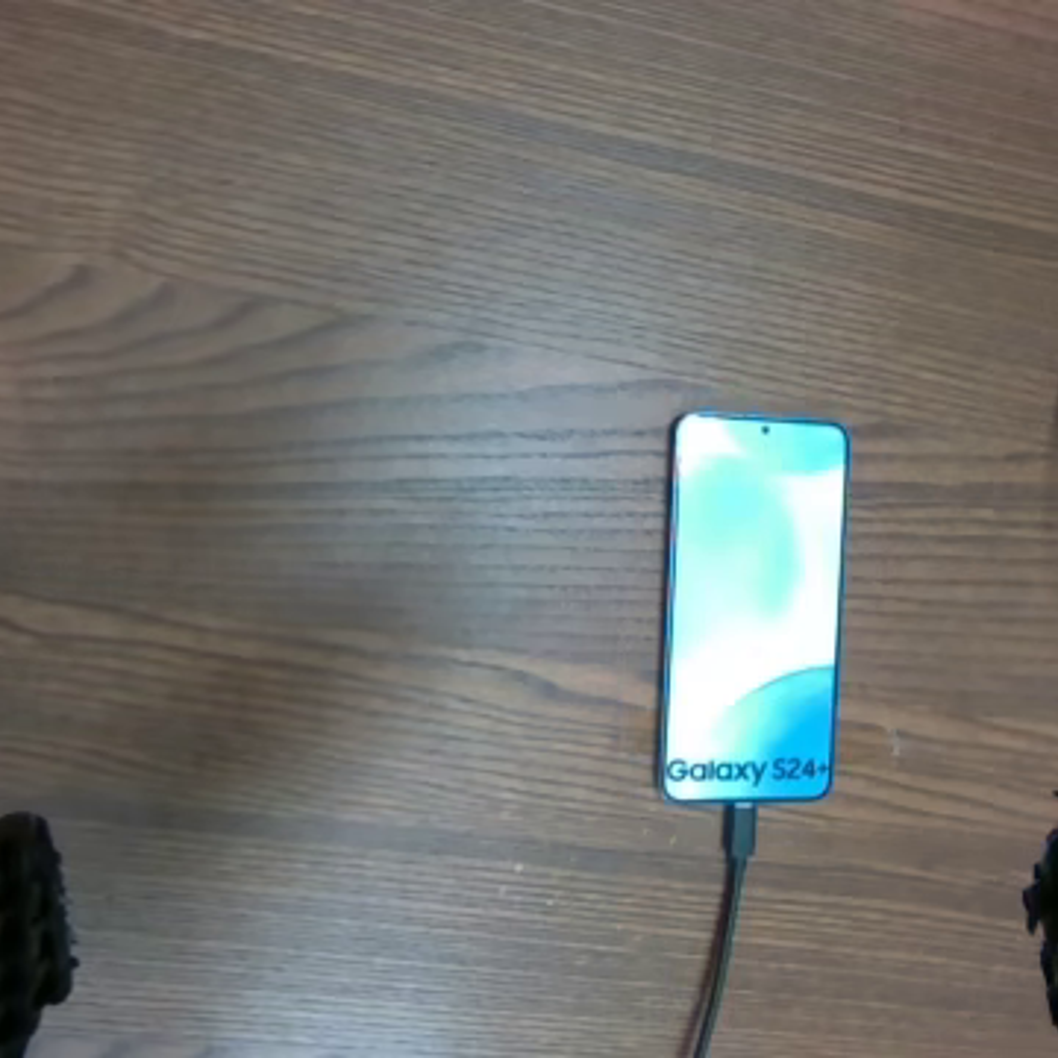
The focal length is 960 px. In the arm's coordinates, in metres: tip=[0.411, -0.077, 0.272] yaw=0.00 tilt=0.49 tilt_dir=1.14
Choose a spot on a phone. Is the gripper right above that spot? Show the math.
Phone: pixel (762, 468)
Spot straight below the gripper: (365, 609)
Gap right in the picture ≈ 0.157 m
Gap up in the picture ≈ 0.056 m
Picture right, in the arm's axes = (cos(yaw), sin(yaw)) = (cos(0.00), sin(0.00)) = (1.000, 0.000)
Picture up, in the arm's axes = (-sin(yaw), cos(yaw)) = (0.000, 1.000)
Move = gap right × picture right + gap up × picture up = 0.157 × (1.000, 0.000) + 0.056 × (0.000, 1.000) = (0.157, 0.056) m
New position = tip + move = (0.411, -0.077) + (0.157, 0.056) = (0.568, -0.021) m
Length of the move = √(0.157² + 0.056²) = 0.167 m
Lined up (within 0.02 m)? 0.167 ≥ 0.02, so no
